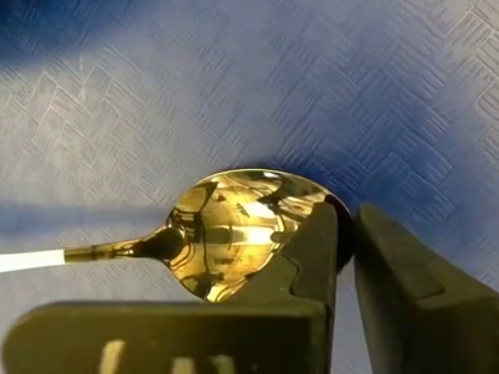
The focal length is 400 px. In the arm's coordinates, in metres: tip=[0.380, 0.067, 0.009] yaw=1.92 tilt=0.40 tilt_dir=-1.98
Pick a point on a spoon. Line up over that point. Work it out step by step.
Spoon: at (238, 214)
Spot straight below the gripper: (345, 216)
Gap right in the image: about -0.028 m
Gap up in the image: about 0.001 m
Image right, in the arm's axes = (cos(yaw), sin(yaw)) = (cos(1.92), sin(1.92)) = (-0.342, 0.940)
Image up, in the arm's axes = (-sin(yaw), cos(yaw)) = (-0.940, -0.342)
Move = gap right * image right + gap up * image up = -0.028 * (-0.342, 0.940) + 0.001 * (-0.940, -0.342) = (0.009, -0.027) m
Goal = tip + move = (0.380, 0.067) + (0.009, -0.027) = (0.389, 0.040) m
Length of the move = sqrt(0.009^2 + (-0.027)^2) = 0.028 m
Already lined up (within 0.02 m)? 0.028 >= 0.02, so no
